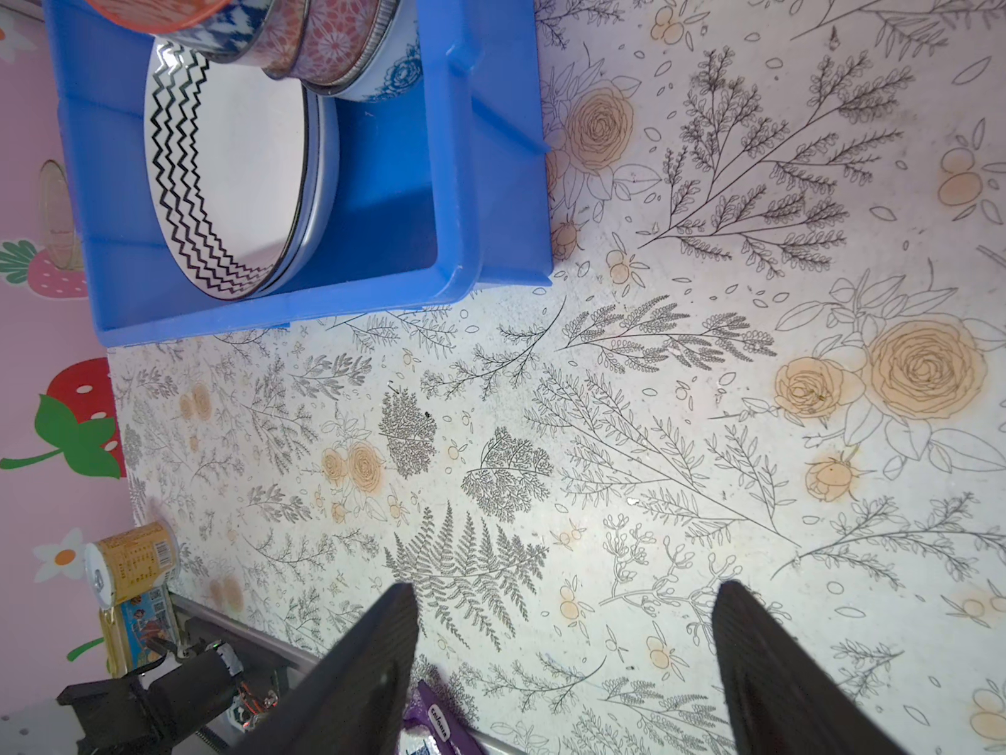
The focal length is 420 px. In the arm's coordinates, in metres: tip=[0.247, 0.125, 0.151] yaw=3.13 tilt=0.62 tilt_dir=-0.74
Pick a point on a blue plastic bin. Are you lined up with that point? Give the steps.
Blue plastic bin: pixel (440, 208)
Where the gripper would land if it went straight down: (690, 453)
Offset right in the picture ≈ -0.070 m
Offset up in the picture ≈ 0.100 m
Picture right, in the arm's axes = (cos(yaw), sin(yaw)) = (cos(3.13), sin(3.13)) = (-1.000, 0.012)
Picture up, in the arm's axes = (-sin(yaw), cos(yaw)) = (-0.012, -1.000)
Move = offset right × picture right + offset up × picture up = -0.070 × (-1.000, 0.012) + 0.100 × (-0.012, -1.000) = (0.069, -0.101) m
Goal = tip + move = (0.247, 0.125) + (0.069, -0.101) = (0.316, 0.024) m
Distance to move = √(0.069² + (-0.101)²) = 0.122 m
Lined up (within 0.02 m)? 0.122 ≥ 0.02, so no
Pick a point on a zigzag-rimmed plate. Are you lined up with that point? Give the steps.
Zigzag-rimmed plate: pixel (234, 129)
Where the gripper would land if it went straight down: (690, 453)
Offset right in the picture ≈ -0.351 m
Offset up in the picture ≈ 0.211 m
Picture right, in the arm's axes = (cos(yaw), sin(yaw)) = (cos(3.13), sin(3.13)) = (-1.000, 0.012)
Picture up, in the arm's axes = (-sin(yaw), cos(yaw)) = (-0.012, -1.000)
Move = offset right × picture right + offset up × picture up = -0.351 × (-1.000, 0.012) + 0.211 × (-0.012, -1.000) = (0.348, -0.215) m
Goal = tip + move = (0.247, 0.125) + (0.348, -0.215) = (0.595, -0.090) m
Distance to move = √(0.348² + (-0.215)²) = 0.409 m
Lined up (within 0.02 m)? 0.409 ≥ 0.02, so no
